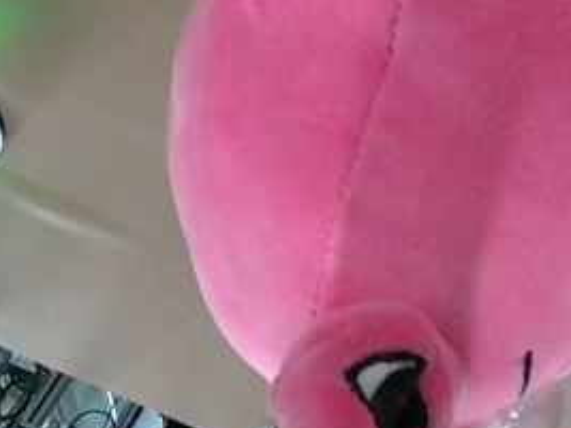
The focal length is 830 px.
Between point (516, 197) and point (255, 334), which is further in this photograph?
point (255, 334)

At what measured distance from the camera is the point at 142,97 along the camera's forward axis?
0.816 m

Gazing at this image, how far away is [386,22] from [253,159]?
3.6cm

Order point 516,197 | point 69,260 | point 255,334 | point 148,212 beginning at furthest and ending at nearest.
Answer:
point 69,260 > point 148,212 > point 255,334 > point 516,197

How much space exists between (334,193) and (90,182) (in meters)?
0.871

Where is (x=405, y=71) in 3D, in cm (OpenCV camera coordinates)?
(2.2, -2.6, 14.8)

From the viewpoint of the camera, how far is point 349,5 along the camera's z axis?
0.153 meters

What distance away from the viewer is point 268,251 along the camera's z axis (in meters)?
0.158

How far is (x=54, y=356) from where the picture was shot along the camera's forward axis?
151.2cm

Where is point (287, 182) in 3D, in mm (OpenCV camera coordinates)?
(1, -6, 155)

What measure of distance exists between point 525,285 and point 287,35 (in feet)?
0.213

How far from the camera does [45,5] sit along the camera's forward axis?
0.772 meters

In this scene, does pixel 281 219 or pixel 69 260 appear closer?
pixel 281 219

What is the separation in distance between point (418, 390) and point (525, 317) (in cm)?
2.9

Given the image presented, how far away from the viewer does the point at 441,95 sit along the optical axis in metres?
0.146

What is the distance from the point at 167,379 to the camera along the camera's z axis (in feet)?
4.531

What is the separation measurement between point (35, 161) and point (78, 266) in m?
0.222

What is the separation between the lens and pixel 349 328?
0.140 m

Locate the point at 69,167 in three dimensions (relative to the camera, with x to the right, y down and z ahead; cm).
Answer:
(-24.1, -5.3, 98.5)

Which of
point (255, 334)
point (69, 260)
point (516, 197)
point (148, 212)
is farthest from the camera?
point (69, 260)

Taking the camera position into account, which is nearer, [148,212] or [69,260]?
[148,212]

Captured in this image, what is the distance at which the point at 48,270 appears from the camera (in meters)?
1.241
